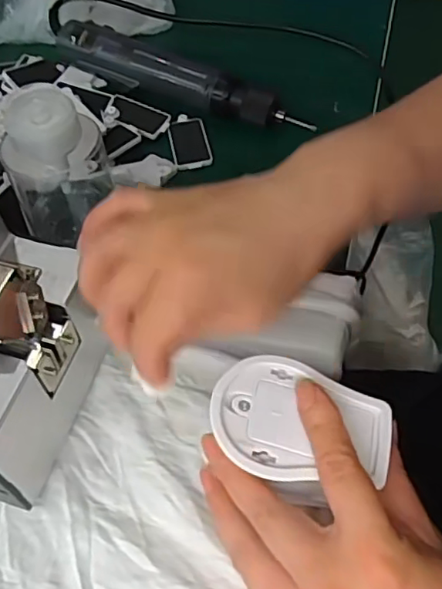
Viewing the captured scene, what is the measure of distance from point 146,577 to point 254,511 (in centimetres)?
7.3

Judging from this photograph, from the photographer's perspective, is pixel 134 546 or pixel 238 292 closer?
pixel 238 292

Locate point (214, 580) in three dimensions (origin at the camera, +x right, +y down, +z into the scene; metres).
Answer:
(-0.004, 0.143, 0.302)

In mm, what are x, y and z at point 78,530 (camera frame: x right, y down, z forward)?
(-77, 125, 317)

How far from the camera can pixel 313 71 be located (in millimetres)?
876

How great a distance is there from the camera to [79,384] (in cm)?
35.9

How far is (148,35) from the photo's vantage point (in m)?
0.588

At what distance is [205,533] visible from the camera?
1.022 feet

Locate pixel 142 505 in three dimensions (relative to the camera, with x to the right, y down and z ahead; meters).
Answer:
(-0.044, 0.114, 0.323)

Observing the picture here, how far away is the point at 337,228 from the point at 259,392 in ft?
0.307

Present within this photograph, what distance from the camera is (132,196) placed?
0.975ft

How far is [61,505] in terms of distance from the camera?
1.060 feet

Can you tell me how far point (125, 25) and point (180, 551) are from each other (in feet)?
1.657

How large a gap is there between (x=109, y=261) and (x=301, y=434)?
0.128 m

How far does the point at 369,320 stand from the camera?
0.907m

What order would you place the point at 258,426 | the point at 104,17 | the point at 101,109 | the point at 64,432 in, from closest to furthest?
the point at 258,426, the point at 64,432, the point at 101,109, the point at 104,17

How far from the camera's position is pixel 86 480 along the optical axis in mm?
332

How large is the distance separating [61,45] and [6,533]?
0.425 metres

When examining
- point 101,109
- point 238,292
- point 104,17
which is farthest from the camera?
point 104,17

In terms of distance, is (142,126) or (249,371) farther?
(142,126)

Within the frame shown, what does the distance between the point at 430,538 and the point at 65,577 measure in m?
0.181

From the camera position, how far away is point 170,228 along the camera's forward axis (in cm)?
26.9

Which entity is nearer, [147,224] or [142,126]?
[147,224]
